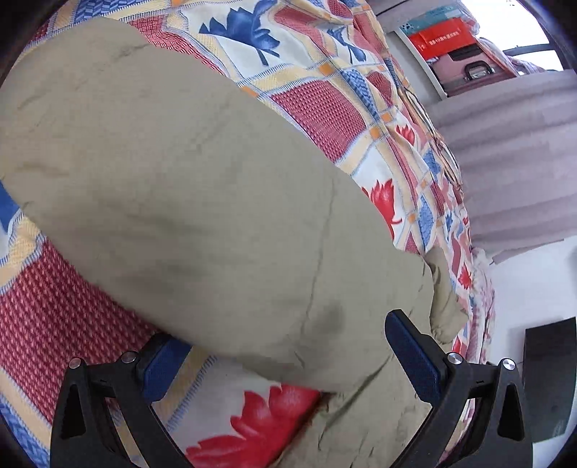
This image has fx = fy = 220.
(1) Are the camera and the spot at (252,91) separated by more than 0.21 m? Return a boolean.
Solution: false
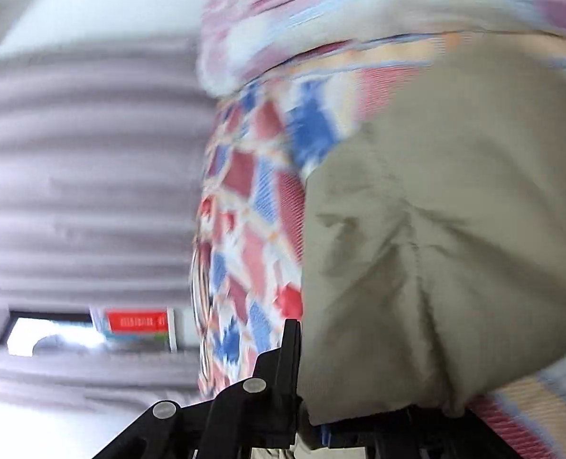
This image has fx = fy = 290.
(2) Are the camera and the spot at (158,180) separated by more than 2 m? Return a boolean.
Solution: false
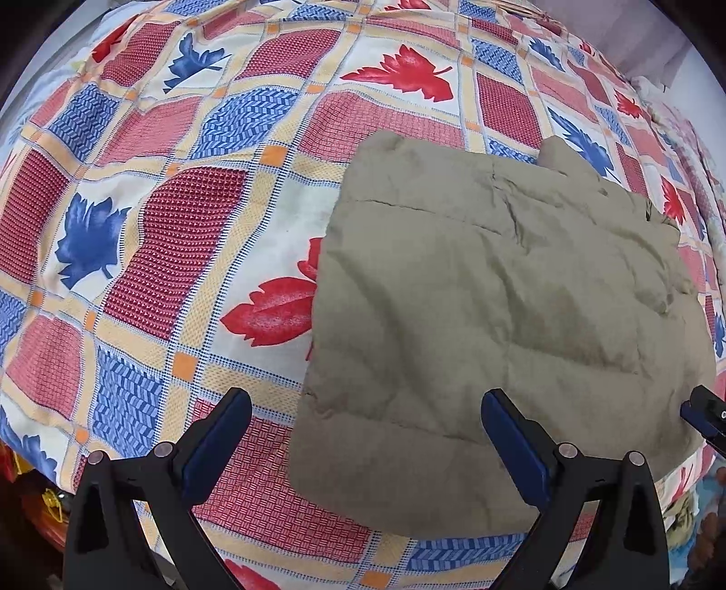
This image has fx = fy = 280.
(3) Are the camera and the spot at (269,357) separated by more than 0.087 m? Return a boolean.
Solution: true
